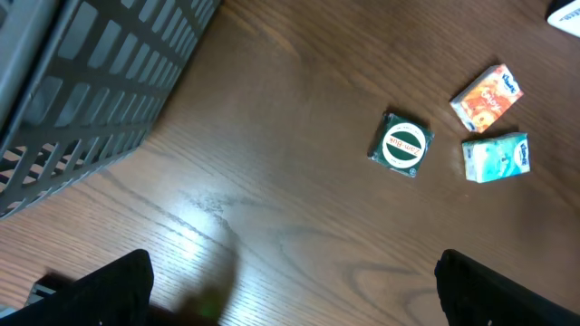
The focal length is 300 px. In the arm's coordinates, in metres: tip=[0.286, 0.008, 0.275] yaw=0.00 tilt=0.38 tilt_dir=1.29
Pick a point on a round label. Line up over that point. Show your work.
Round label: at (401, 144)
Where the gripper would land: (266, 169)
Gap right in the picture ~ 0.165 m
Gap up in the picture ~ 0.034 m
Picture right, in the arm's axes = (cos(yaw), sin(yaw)) = (cos(0.00), sin(0.00)) = (1.000, 0.000)
Picture up, in the arm's axes = (-sin(yaw), cos(yaw)) = (0.000, 1.000)
Move = gap right * picture right + gap up * picture up = 0.165 * (1.000, 0.000) + 0.034 * (0.000, 1.000) = (0.165, 0.034) m
New position = tip + move = (0.286, 0.008) + (0.165, 0.034) = (0.451, 0.042) m
Distance to move = sqrt(0.165**2 + 0.034**2) = 0.168 m
Lined up already (within 0.02 m)? 0.168 >= 0.02, so no
